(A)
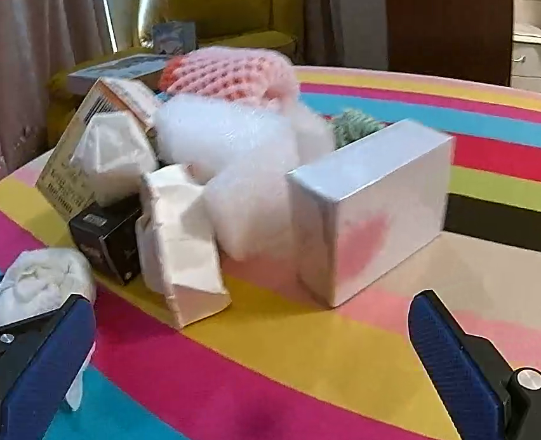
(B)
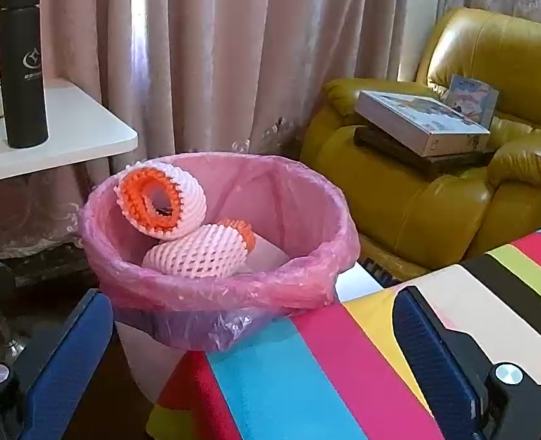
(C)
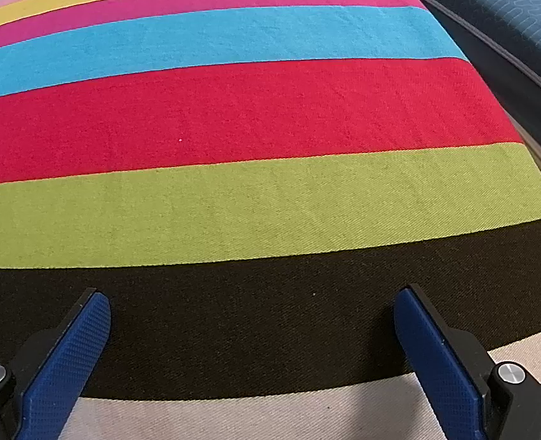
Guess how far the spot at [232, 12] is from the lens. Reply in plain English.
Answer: The camera is 201 mm from the spot at [232, 12].
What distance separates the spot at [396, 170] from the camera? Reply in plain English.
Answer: I'd say 139 mm.
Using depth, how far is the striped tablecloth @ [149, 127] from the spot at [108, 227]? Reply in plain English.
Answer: My estimate is 47 mm.
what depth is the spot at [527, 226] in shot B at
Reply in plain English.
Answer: The camera is 846 mm from the spot at [527, 226] in shot B.
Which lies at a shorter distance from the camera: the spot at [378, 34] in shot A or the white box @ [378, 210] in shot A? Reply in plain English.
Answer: The white box @ [378, 210] in shot A, I think.
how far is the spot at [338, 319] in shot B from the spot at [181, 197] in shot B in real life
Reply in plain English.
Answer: It comes to 172 mm.
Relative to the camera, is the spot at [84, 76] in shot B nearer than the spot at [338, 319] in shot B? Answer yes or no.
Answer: No
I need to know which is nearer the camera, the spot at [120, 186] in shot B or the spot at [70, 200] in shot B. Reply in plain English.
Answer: The spot at [120, 186] in shot B sits closer.
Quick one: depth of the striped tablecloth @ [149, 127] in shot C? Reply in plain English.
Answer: The camera is 148 mm from the striped tablecloth @ [149, 127] in shot C.
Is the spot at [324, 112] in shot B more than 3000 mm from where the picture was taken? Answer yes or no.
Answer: No
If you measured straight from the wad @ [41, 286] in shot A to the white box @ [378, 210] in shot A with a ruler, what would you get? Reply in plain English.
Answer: The distance is about 172 mm.
